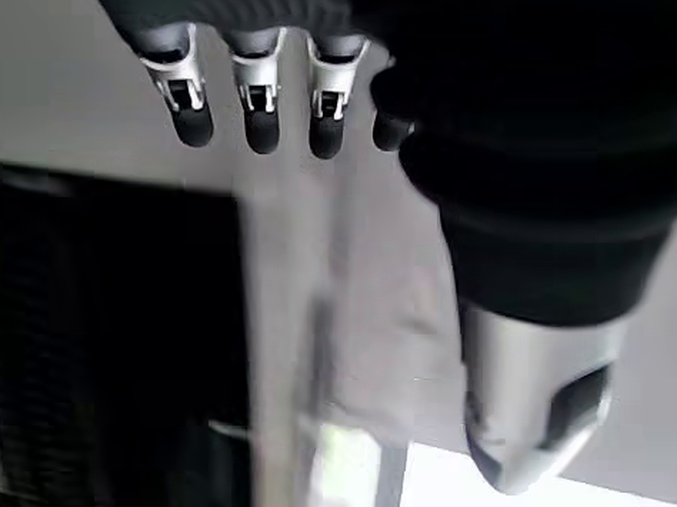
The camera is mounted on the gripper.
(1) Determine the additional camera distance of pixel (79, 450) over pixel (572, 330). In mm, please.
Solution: Just about 440 mm.
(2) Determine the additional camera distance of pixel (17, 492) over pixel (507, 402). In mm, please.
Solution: Just about 479 mm.
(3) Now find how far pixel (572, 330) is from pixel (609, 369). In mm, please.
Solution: Straight line: 14 mm.
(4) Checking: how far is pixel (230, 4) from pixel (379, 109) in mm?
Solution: They're about 34 mm apart.
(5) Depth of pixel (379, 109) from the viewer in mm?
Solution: Maybe 75 mm.
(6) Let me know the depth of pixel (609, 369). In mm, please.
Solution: 70 mm, roughly.
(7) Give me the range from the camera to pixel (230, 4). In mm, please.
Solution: About 79 mm.
